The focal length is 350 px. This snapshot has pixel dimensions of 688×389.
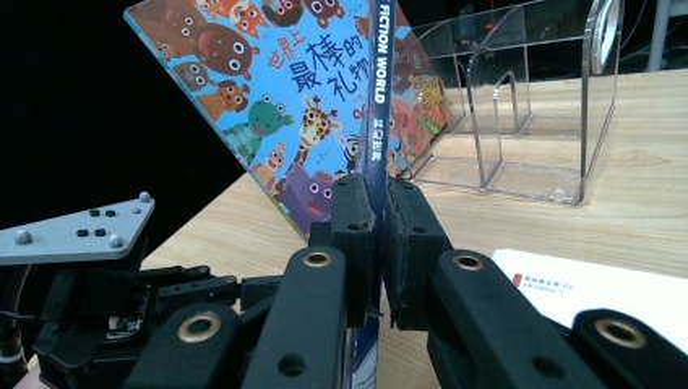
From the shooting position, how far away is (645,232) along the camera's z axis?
244 millimetres

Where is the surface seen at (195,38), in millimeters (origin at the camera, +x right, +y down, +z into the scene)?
(-118, -127, 282)

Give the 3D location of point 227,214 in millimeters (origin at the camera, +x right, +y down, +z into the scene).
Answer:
(-156, 26, 480)

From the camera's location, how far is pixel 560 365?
0.05 m

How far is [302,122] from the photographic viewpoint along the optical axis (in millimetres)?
329

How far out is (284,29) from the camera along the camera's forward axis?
1.064ft

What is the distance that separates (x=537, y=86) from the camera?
45.7cm

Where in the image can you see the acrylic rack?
(526, 104)

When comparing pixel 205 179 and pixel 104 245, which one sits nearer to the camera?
pixel 104 245

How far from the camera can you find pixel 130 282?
0.18 m

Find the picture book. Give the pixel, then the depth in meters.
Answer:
(276, 89), 0.317 meters

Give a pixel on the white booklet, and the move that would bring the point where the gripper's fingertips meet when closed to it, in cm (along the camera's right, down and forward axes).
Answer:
(599,295), offset (12.5, 4.4, 7.0)

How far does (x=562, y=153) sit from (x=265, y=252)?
0.32 m

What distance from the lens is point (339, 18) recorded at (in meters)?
0.36

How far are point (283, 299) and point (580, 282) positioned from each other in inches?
7.62

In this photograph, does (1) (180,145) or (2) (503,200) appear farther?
(1) (180,145)

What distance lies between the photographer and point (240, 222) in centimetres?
45.0

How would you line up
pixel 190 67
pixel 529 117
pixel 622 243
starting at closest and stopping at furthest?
1. pixel 622 243
2. pixel 190 67
3. pixel 529 117

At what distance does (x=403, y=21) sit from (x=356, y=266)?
39.9 cm

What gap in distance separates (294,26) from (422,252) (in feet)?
1.02
